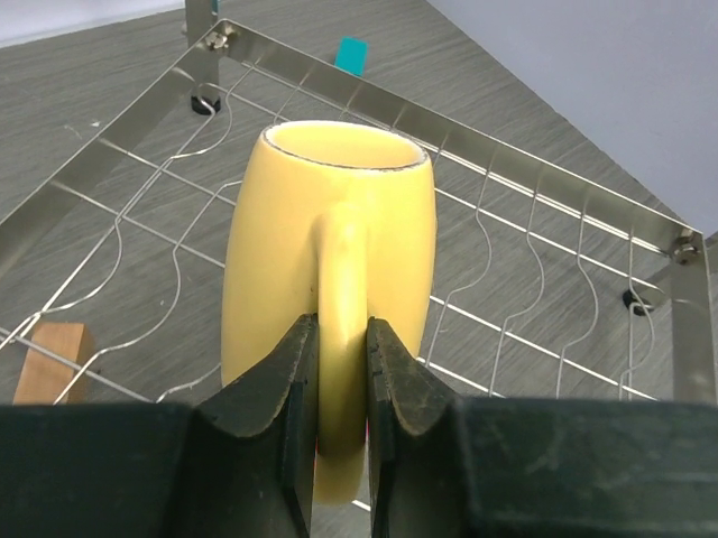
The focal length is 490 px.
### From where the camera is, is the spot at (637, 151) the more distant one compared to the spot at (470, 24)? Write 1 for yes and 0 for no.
0

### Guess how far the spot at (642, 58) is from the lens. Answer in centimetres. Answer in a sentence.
Measured from the camera, the spot at (642, 58) is 45.5 cm away.

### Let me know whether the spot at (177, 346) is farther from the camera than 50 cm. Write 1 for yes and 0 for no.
0

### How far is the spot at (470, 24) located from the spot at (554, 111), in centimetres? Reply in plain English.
Straight-line distance, the spot at (470, 24) to the spot at (554, 111): 16.0 cm.

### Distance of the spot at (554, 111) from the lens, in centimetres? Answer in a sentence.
The z-distance from the camera to the spot at (554, 111) is 50.4 cm.

